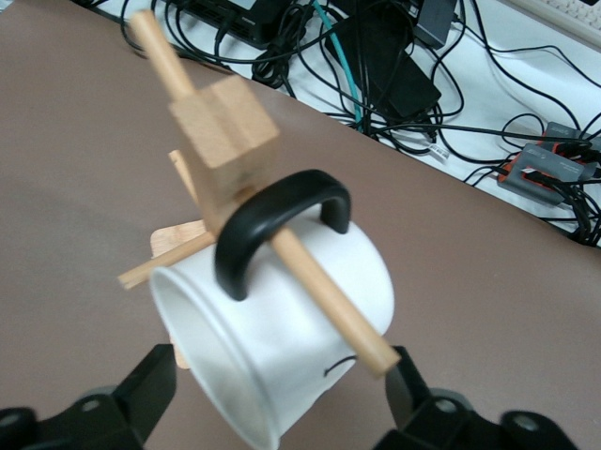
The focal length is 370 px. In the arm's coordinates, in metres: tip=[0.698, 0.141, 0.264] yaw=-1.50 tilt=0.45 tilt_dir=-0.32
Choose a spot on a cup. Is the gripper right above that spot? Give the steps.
Cup: pixel (281, 328)
Where the gripper would land: (280, 366)
Error right in the image ≈ -0.004 m
Error up in the image ≈ 0.014 m
Image right, in the arm's axes = (cos(yaw), sin(yaw)) = (cos(-1.50), sin(-1.50)) = (0.071, -0.997)
Image up, in the arm's axes = (-sin(yaw), cos(yaw)) = (0.997, 0.071)
Move = error right × image right + error up × image up = -0.004 × (0.071, -0.997) + 0.014 × (0.997, 0.071) = (0.014, 0.005) m
Goal = tip + move = (0.698, 0.141) + (0.014, 0.005) = (0.712, 0.146) m
Distance to move = √(0.014² + 0.005²) = 0.015 m
Lined up (within 0.02 m)? 0.015 < 0.02, so yes
